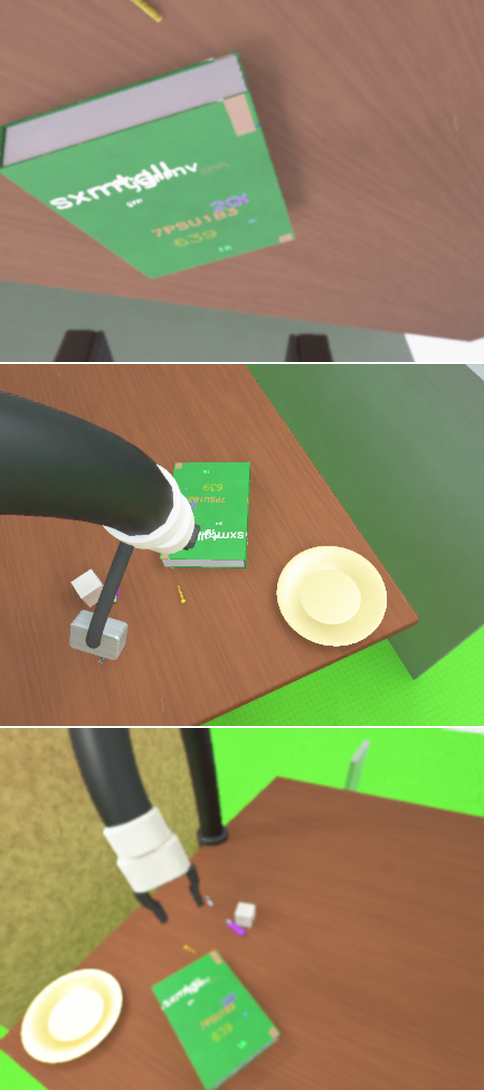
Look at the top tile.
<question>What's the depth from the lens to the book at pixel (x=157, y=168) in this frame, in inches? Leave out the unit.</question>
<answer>9.1</answer>
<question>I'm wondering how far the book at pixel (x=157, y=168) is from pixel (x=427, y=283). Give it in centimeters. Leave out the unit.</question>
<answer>59.8</answer>
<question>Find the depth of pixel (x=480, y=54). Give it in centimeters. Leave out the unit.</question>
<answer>24.7</answer>
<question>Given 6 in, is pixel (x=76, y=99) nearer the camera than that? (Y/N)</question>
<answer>N.</answer>
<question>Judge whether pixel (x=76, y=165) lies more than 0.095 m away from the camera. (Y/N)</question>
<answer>Y.</answer>
